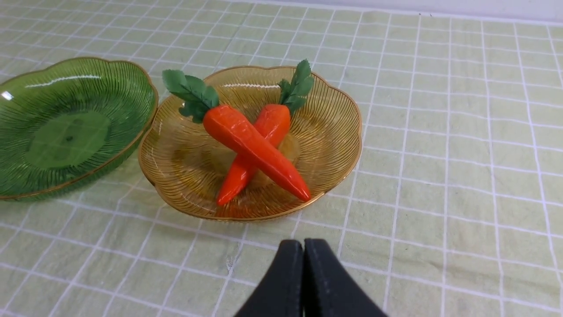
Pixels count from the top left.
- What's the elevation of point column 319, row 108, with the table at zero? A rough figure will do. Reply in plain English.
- Its height is 17 millimeters.
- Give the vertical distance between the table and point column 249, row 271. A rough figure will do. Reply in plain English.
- Its height is 0 millimeters.
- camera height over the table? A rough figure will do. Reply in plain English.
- It's 350 millimeters up.
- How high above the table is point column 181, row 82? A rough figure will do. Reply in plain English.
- Its height is 93 millimeters.
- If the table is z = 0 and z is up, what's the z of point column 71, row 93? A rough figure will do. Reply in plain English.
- Its height is 17 millimeters.
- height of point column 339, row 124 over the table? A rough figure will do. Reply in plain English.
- Its height is 18 millimeters.
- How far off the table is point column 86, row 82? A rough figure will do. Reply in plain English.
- Its height is 25 millimeters.
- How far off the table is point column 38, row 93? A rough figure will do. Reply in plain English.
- It's 28 millimeters up.
